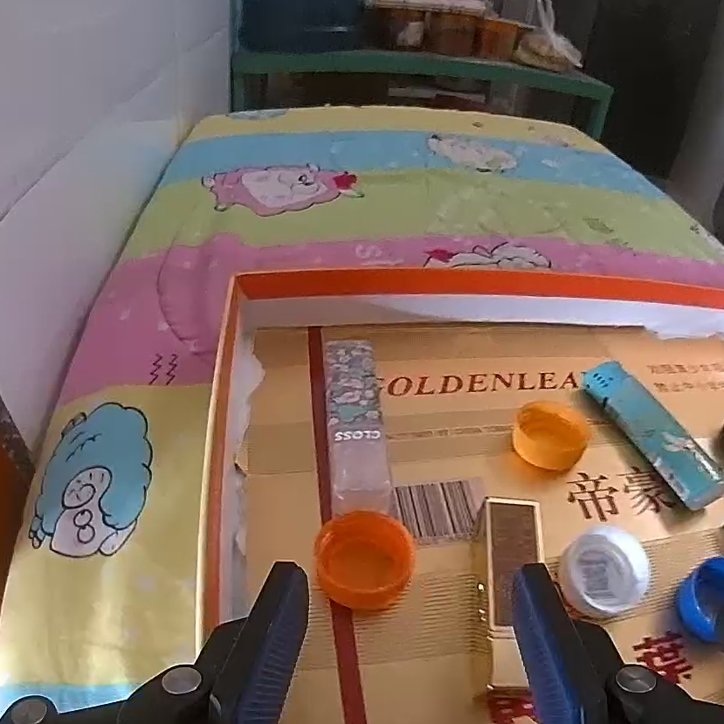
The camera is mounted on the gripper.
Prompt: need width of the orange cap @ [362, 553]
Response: Somewhere near 3.0 centimeters.

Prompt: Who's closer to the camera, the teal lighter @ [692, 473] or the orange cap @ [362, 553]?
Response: the orange cap

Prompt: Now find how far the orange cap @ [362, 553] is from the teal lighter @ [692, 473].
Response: Looks like 13.2 centimeters.

